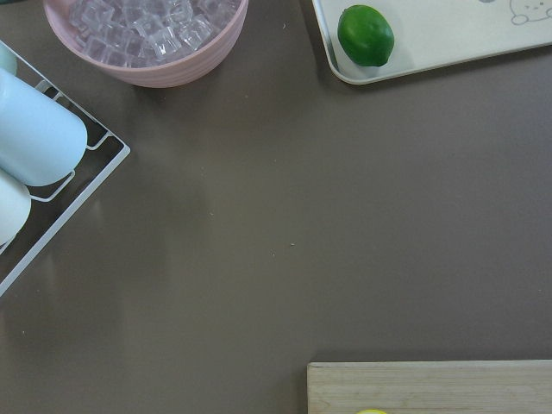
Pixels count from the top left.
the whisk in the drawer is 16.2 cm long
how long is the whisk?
16.2 cm
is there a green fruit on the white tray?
yes, there is
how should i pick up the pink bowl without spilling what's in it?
keep it level, lift slowly
Please tell me the depth of point (467, 188) as seen from the camera.
16.3 in
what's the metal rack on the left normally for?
holding or drying dishes
If I'm looking through this camera, how far away is the pink ice bowl located at (147, 40)?
15.1 in
What's the depth to point (261, 165)?
16.7 in
